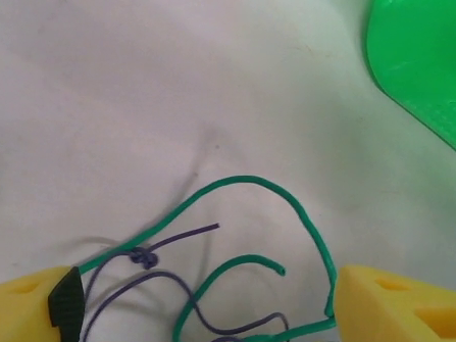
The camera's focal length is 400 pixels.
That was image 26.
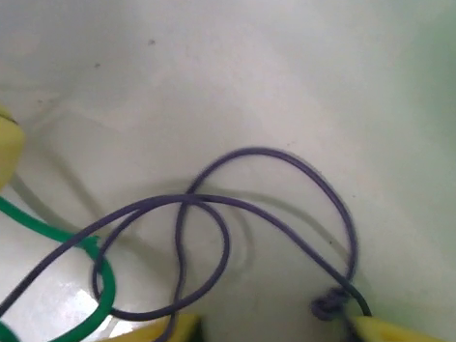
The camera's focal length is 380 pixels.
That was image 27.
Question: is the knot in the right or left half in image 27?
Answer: Right.

